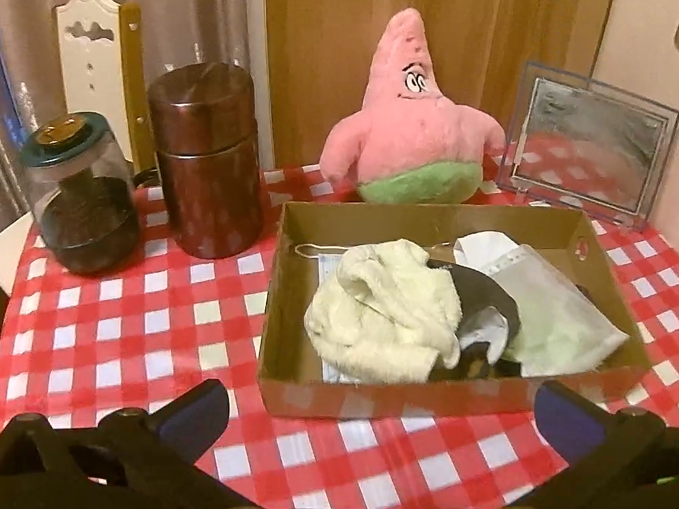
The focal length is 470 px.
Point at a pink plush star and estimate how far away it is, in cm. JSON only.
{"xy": [414, 124], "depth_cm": 48.5}
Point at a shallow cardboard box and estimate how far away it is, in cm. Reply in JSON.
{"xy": [446, 401], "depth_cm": 36.4}
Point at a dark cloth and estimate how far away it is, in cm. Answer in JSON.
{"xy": [490, 300], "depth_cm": 38.5}
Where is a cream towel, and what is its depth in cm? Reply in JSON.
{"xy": [389, 313], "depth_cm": 37.7}
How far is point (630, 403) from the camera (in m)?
0.40
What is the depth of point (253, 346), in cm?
43.0
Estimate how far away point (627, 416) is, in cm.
9.2
